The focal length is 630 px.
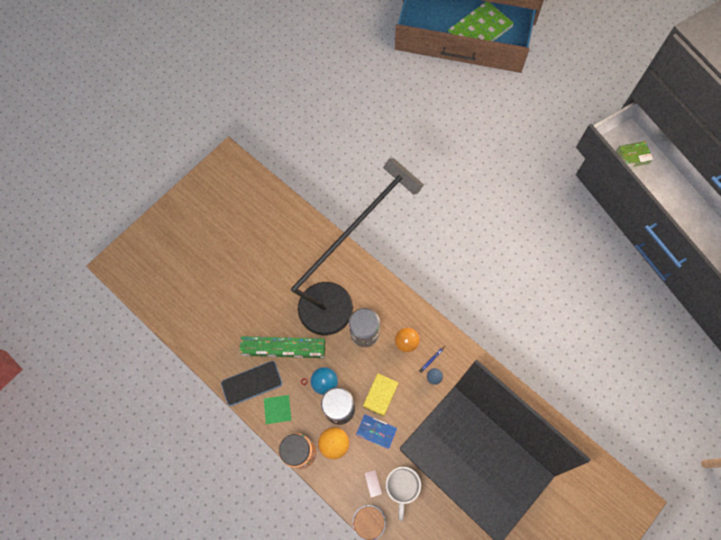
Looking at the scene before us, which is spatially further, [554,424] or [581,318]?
[581,318]

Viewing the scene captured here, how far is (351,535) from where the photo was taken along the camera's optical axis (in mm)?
2016

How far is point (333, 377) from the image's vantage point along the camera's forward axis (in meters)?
1.487

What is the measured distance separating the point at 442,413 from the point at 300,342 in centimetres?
38.3

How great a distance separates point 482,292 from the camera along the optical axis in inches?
89.59

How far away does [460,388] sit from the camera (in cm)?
150.0

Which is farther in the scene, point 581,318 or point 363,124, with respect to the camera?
point 363,124

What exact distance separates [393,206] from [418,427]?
1.099 meters

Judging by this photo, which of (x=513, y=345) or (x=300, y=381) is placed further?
(x=513, y=345)

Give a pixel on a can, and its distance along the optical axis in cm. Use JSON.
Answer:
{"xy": [364, 327], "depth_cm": 147.2}

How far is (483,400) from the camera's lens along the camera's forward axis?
1.452 meters

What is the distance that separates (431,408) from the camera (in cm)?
151.4

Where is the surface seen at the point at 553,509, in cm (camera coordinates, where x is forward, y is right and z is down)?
(143.2, 44.1, 54.8)

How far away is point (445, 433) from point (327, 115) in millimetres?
1499

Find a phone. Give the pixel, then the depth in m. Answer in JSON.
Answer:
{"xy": [251, 383], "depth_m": 1.536}

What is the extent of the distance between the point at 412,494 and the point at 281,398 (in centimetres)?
38.2

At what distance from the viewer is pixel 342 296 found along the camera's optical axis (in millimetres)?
1594

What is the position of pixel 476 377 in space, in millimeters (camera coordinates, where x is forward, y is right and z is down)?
(1398, 258, 240)

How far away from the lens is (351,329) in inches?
57.99

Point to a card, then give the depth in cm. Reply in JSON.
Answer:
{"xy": [376, 431], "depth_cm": 149.8}

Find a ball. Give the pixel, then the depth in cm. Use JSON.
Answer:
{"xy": [434, 376], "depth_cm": 150.0}
